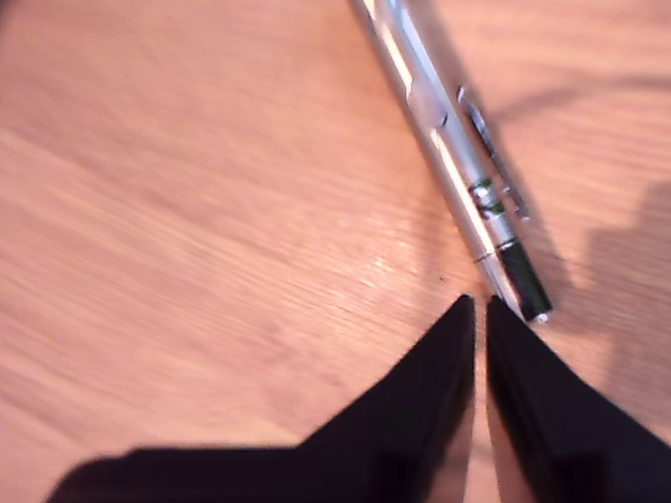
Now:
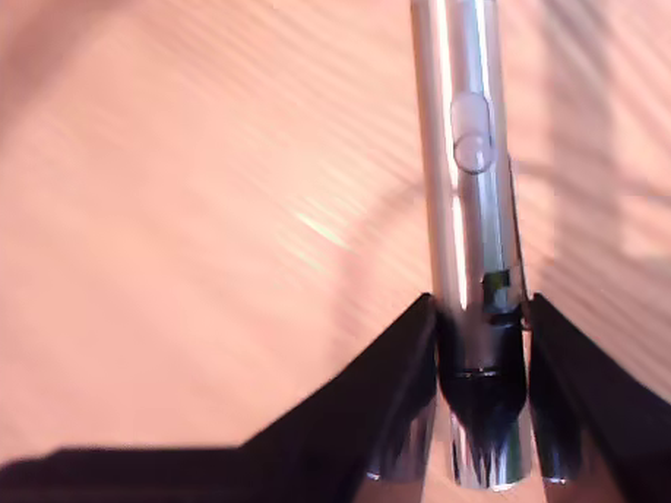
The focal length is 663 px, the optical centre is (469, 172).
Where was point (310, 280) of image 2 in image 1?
[259, 171]
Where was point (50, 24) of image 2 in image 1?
out of view
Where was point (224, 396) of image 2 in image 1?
[224, 298]
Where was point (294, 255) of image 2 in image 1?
[239, 156]
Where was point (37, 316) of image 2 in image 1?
[54, 291]
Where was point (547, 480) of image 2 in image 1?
on the gripper
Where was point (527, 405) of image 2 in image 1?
on the gripper
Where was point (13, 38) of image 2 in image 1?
out of view
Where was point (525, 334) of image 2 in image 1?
on the gripper
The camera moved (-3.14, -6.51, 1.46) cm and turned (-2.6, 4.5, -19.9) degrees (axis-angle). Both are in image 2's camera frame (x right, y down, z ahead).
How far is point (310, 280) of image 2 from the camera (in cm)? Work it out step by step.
Match in image 1: (259, 171)
Lens distortion: small
Corrected for the turn = (259, 171) rotated by (2.6, -4.5, 19.9) degrees = (219, 58)
Shift in y = 58 - 280 = -222 px
Pixels from centre = 58 - 172 = -114 px
Depth = (focal length × move down - pixels from centre × move ahead) / shift = (663 × (-6.51) - (-114) × 1.46) / (-222) = (-4316.13 - (-166.44)) / (-222) = -4149.69 / (-222) = 18.7 cm
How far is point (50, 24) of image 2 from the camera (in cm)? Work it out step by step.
Match in image 1: out of view, so can't triangulate
Depth by eye ≈ 19.7 cm
